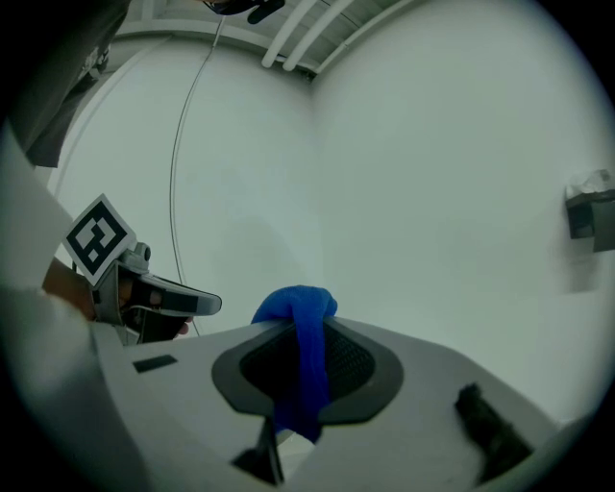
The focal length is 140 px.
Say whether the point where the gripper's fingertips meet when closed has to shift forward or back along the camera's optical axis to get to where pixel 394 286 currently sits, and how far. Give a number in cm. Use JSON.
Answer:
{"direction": "forward", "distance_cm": 37.9}

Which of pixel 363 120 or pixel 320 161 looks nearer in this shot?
pixel 363 120

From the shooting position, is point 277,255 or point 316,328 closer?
point 316,328

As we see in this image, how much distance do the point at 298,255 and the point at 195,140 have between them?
2.384ft

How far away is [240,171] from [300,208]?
346 mm

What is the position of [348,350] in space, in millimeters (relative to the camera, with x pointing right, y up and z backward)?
(22, -60, -71)

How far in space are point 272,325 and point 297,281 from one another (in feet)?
2.25

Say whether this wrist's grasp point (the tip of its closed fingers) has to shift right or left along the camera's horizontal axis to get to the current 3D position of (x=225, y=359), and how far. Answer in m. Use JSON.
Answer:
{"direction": "left", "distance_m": 0.028}

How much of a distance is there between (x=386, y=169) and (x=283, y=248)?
578mm

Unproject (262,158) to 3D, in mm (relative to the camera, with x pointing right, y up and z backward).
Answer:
(-229, 427, -630)

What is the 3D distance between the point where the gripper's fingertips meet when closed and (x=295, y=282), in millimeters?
662

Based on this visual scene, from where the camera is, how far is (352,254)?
659 mm

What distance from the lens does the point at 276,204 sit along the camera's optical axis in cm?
68.3

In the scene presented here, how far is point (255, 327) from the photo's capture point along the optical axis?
8.0cm

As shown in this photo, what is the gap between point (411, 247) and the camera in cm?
44.0

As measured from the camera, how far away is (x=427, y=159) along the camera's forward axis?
0.37m

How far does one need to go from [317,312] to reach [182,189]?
0.65 meters

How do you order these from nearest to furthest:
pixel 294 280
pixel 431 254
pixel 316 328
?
pixel 316 328 → pixel 431 254 → pixel 294 280

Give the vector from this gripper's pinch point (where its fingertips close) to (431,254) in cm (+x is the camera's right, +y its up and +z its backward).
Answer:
(39.7, 2.5, -27.6)

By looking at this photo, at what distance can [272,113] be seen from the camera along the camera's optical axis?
2.090 feet

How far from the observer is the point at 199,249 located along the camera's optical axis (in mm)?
483

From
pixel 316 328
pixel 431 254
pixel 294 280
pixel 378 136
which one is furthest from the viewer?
pixel 294 280

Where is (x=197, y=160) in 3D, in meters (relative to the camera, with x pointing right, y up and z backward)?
(-0.458, 0.345, -0.456)

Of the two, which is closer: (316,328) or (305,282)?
(316,328)

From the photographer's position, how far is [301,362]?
3.71 inches

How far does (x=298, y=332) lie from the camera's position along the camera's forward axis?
0.09m

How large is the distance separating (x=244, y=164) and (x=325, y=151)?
504mm
